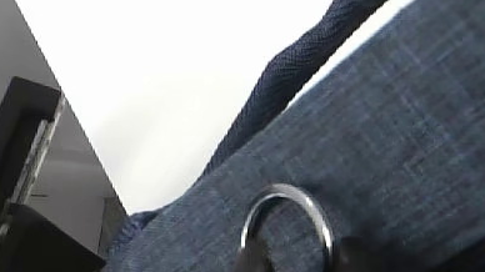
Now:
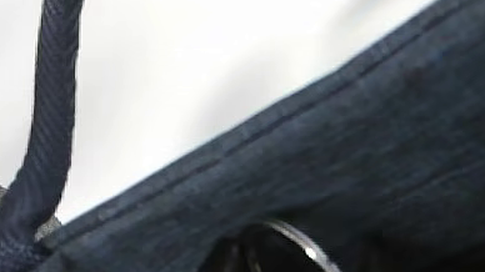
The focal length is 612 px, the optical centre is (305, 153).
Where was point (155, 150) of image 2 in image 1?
hidden
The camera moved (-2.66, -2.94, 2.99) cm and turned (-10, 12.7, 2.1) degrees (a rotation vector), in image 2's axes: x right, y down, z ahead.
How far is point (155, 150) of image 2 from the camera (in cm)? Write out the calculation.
In image 1: hidden, so can't triangulate
Depth by eye ≈ 33.7 cm
